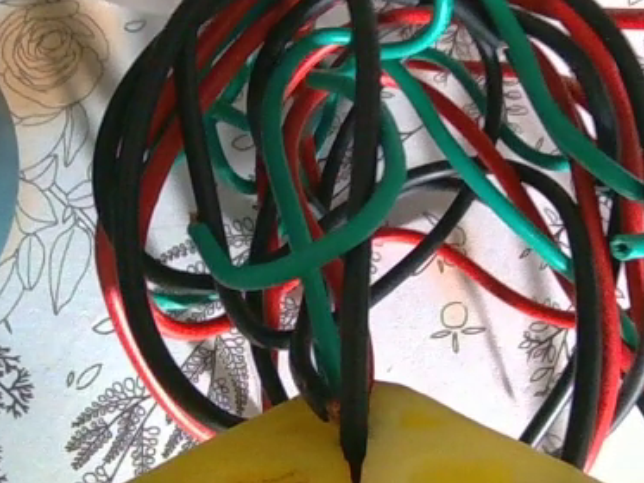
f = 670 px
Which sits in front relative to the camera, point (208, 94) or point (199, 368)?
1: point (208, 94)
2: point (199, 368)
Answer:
1
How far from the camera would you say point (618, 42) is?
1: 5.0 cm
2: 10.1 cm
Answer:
2
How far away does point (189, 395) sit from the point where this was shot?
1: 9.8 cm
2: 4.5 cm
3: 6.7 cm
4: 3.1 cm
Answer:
1
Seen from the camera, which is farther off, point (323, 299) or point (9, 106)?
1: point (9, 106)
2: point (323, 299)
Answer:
1
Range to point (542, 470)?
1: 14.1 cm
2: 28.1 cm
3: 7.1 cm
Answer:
3
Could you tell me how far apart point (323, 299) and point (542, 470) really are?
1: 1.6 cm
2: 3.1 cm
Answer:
2
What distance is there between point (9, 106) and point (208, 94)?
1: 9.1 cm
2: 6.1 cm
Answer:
2
